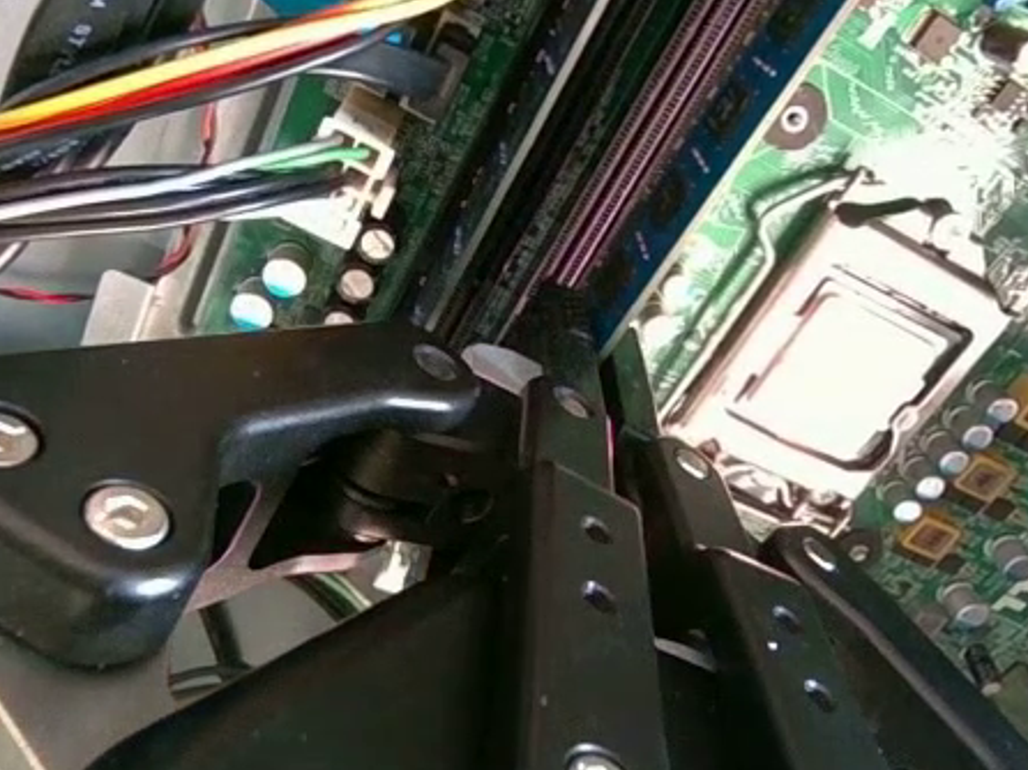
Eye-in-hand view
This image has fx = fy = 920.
Query: How wide do my fingers need to spread to hold the processor socket? Tell me briefly.
Result: The processor socket measures 55 millimetres across.
